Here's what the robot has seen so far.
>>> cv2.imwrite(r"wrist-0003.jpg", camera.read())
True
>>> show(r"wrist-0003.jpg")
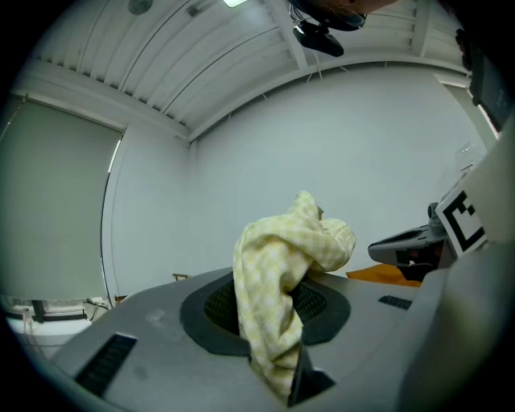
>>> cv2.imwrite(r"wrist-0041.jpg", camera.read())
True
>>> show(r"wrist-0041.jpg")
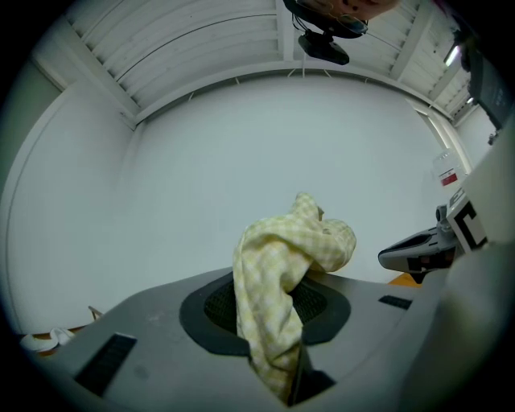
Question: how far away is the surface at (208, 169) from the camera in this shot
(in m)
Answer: 0.709 m

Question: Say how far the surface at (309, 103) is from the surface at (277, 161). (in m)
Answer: 0.720 m

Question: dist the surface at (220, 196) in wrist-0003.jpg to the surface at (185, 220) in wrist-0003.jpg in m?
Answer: 0.608 m

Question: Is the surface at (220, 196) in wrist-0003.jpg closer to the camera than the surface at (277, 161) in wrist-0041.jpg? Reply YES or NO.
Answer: NO

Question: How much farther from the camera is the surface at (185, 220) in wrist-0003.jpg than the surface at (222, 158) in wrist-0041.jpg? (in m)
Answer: 0.685 m

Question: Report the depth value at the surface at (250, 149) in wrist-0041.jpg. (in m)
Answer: 0.725 m

